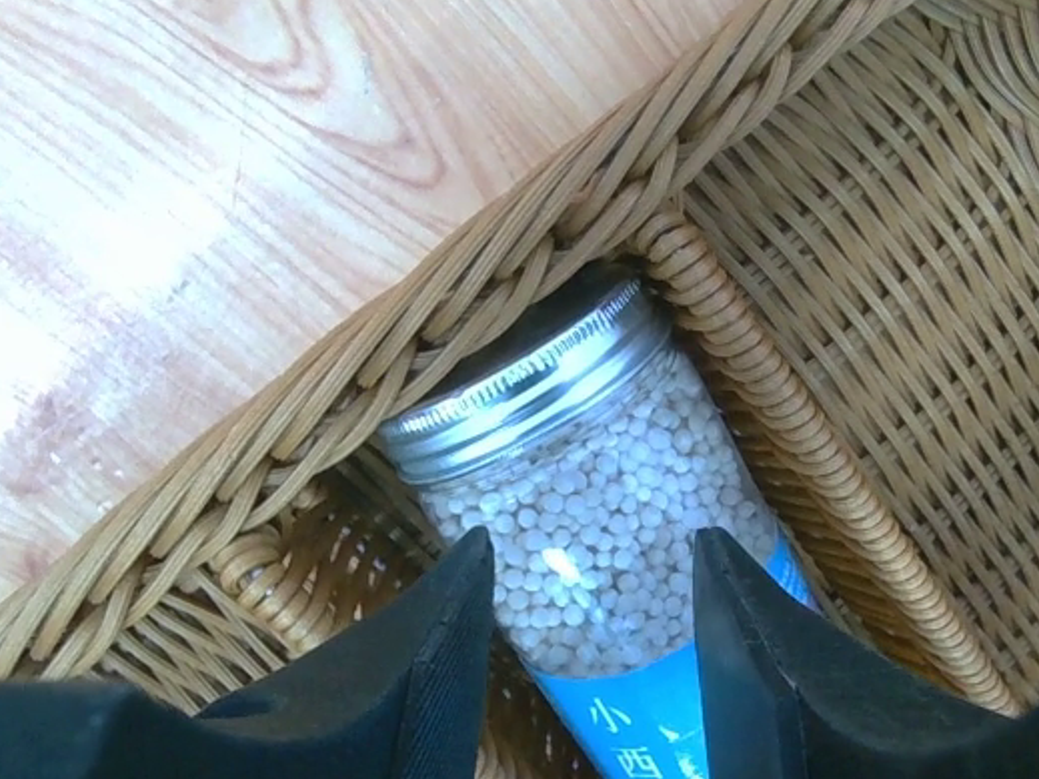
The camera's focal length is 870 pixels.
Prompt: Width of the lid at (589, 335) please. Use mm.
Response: 17 millimetres

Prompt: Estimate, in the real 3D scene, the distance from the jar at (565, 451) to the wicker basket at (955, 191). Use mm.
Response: 124 millimetres

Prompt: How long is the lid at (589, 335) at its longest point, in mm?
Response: 52 millimetres

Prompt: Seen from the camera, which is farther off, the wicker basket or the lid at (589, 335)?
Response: the wicker basket

